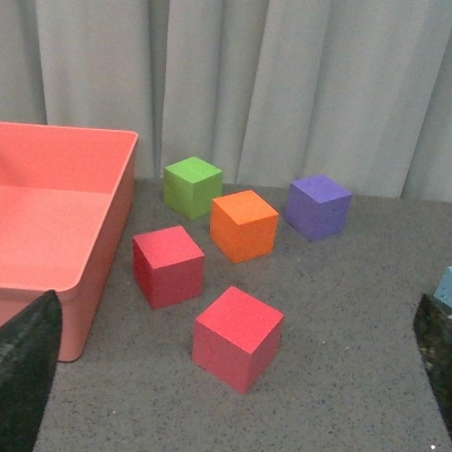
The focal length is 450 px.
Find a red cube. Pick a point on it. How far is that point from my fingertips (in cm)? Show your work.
Where the fingertips would meet: at (238, 308), depth ≈ 10.2 cm
Red cube: at (236, 336), depth ≈ 39.0 cm
Forward = object depth − fingertip depth = 39.0 − 10.2 = 28.8 cm
Right of the fingertips ≈ 2.8 cm
Down from the fingertips ≈ 7.7 cm
Total distance = √(forward² + right² + down²) = √(28.8² + 2.8² + 7.7²) = 29.9 cm
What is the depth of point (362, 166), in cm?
69.3
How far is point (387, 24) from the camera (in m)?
0.58
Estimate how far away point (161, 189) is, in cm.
71.3
